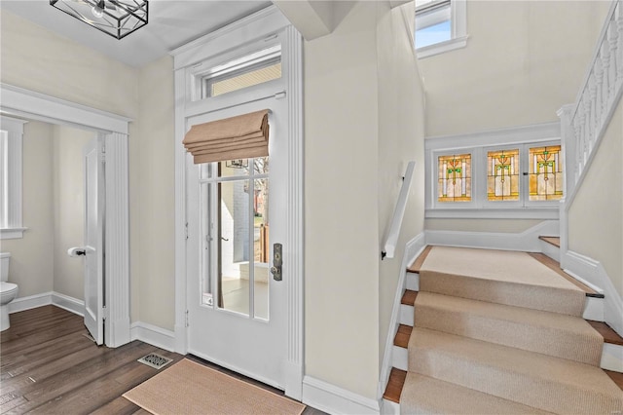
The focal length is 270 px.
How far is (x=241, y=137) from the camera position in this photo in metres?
1.92

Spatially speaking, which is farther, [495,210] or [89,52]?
[495,210]

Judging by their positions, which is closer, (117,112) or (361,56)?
(361,56)

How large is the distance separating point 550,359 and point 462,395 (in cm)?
58

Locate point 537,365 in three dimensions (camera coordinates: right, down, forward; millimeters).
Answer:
(1288, 900, 1562)

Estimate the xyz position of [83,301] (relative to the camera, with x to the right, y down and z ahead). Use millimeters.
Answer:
(-2745, 1130, 3303)

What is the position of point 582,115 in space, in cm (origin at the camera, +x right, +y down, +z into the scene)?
(211, -71, 213)

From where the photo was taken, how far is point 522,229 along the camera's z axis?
3.47m

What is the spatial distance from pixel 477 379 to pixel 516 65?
12.3 ft

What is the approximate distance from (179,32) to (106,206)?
1609 millimetres

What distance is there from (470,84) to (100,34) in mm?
4137

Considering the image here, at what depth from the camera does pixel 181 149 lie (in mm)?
2344

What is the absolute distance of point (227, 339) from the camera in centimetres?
212

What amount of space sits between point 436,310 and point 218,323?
1.65m

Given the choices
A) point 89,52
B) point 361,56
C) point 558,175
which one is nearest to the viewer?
point 361,56

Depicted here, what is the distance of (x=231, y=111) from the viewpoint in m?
2.10

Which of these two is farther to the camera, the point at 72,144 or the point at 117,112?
the point at 72,144

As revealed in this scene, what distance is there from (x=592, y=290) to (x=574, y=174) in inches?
39.1

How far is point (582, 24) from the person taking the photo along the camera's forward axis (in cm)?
318

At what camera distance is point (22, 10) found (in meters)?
1.89

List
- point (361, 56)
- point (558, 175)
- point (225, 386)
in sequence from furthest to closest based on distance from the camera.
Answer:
point (558, 175)
point (225, 386)
point (361, 56)

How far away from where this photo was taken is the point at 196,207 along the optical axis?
7.50ft

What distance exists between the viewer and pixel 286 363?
1811 millimetres
